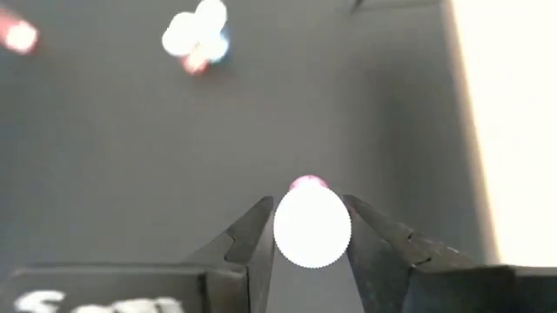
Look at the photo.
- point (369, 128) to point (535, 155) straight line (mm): 163
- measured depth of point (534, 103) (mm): 172
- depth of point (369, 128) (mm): 320
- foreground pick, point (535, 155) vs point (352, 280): point (535, 155)
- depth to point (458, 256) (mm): 60
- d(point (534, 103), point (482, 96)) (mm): 33
